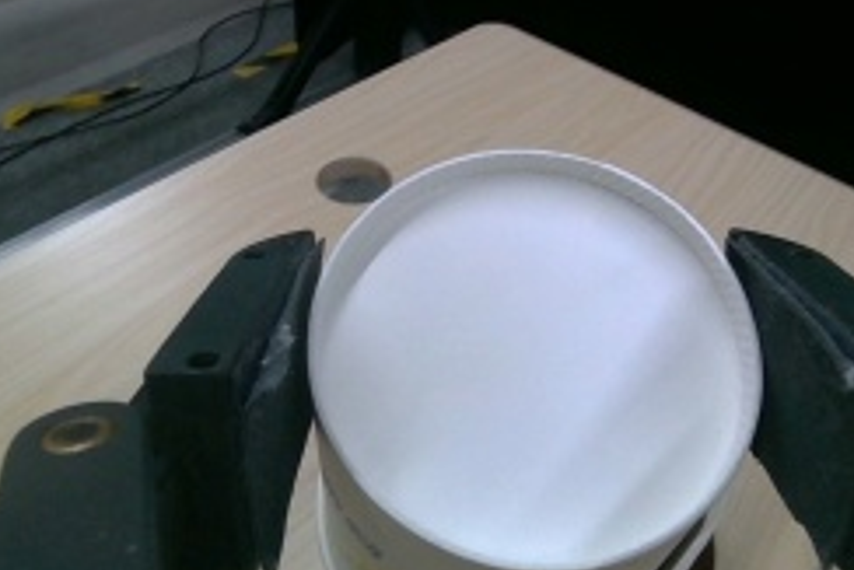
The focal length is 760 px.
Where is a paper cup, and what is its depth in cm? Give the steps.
Pixel: (537, 368)
Opposite edges: (316, 403), (757, 403)
Size in pixels = 757 - 316 = 441 px
Physical size ≈ 4.7 cm
Distance from the camera = focal length * physical size / size in pixels = 760 * 4.7 / 441 = 8.1 cm
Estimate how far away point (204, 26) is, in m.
1.92
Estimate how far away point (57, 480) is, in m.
0.06
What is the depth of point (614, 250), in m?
0.09
